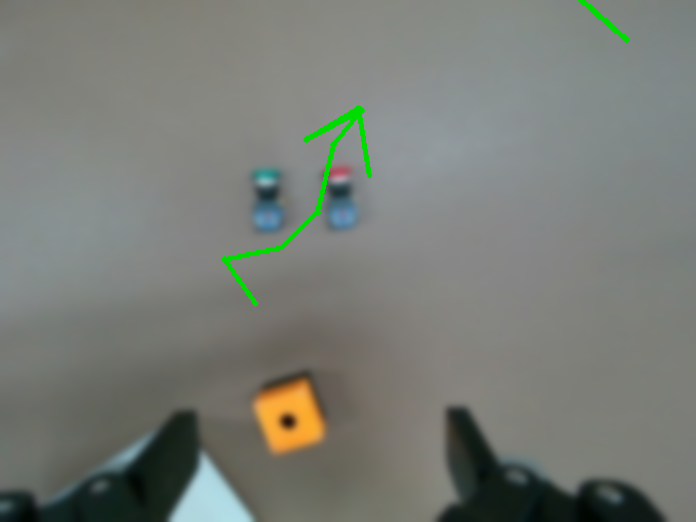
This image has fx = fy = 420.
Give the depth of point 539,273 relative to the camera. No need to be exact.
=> 0.59 metres
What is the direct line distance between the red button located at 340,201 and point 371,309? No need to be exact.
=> 0.16 metres
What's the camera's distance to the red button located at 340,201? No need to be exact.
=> 0.55 metres
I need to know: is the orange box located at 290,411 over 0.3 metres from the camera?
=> yes
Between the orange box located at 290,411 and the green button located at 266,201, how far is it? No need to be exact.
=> 0.28 metres
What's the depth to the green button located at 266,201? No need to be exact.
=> 0.55 metres
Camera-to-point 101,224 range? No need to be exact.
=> 0.59 metres
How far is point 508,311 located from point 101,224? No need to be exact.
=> 0.59 metres
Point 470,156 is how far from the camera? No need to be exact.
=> 0.57 metres
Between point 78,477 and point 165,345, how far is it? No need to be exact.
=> 0.26 metres
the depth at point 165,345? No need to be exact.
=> 0.61 metres
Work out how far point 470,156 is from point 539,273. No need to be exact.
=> 0.19 metres
